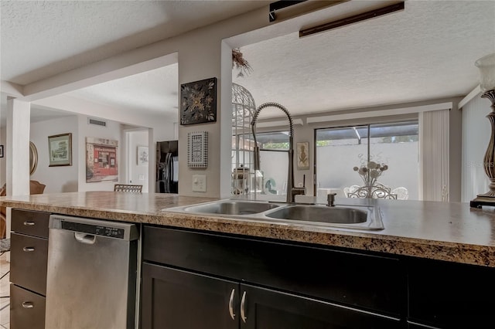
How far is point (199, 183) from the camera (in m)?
1.721
